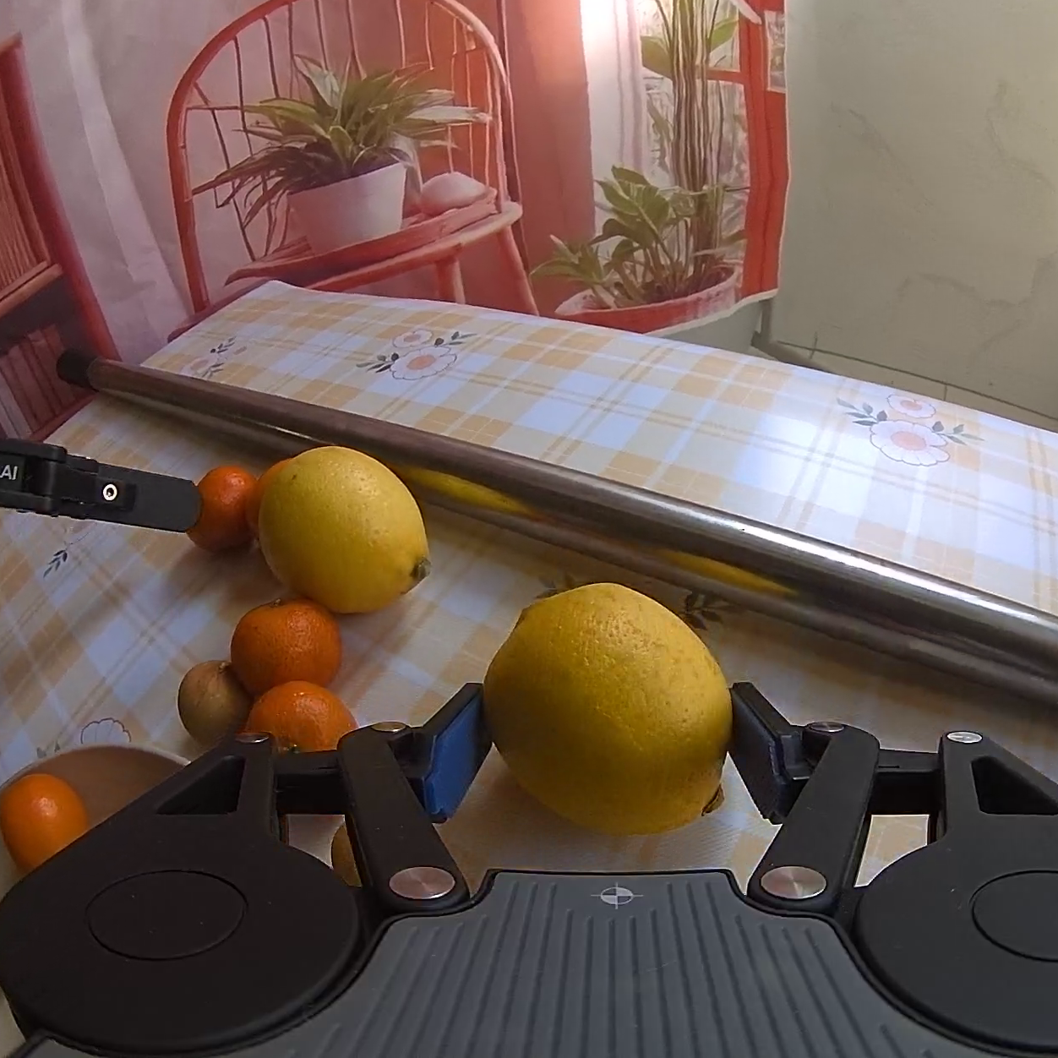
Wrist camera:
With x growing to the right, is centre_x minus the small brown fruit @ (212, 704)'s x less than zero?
No

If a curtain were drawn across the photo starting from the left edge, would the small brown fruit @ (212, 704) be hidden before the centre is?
Yes

